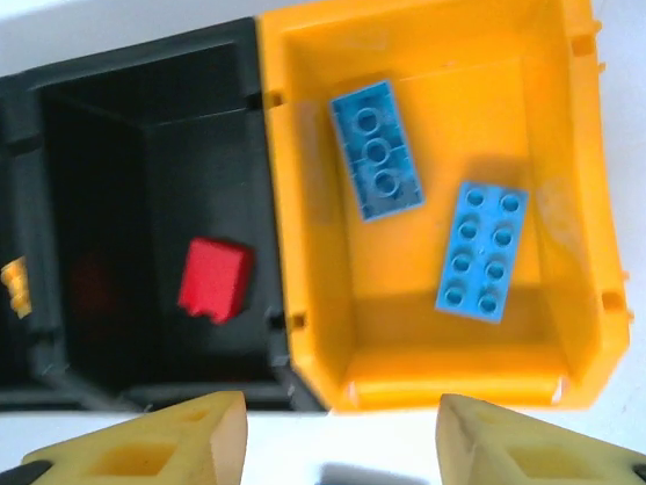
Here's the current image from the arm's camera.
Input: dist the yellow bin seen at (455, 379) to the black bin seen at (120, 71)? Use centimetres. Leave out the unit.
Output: 19.8
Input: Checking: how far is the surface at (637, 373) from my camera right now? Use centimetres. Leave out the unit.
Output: 21.5
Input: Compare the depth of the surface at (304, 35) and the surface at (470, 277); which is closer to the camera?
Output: surface at (304, 35)
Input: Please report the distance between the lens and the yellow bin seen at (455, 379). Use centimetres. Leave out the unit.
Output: 19.5
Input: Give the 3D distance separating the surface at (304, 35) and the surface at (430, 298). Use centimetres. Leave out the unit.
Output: 13.9
